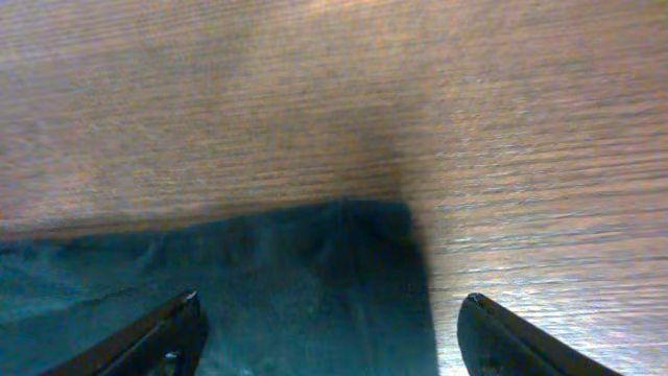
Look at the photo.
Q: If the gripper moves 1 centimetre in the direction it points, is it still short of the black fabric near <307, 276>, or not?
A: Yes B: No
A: A
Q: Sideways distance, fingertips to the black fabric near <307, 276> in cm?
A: left 0.8 centimetres
